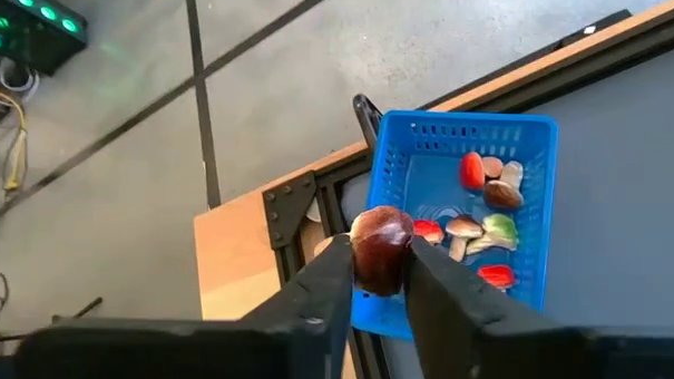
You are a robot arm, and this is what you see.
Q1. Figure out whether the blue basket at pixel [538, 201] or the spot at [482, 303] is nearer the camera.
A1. the spot at [482, 303]

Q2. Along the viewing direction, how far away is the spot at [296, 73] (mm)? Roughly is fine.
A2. 1552 mm

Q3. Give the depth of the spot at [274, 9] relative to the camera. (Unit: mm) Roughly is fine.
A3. 1720 mm

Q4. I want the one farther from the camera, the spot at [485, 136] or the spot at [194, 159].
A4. the spot at [194, 159]

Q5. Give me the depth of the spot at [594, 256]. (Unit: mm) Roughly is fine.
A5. 237 mm

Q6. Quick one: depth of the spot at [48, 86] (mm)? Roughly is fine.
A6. 2785 mm

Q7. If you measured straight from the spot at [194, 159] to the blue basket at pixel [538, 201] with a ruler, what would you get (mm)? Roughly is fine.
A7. 1742 mm

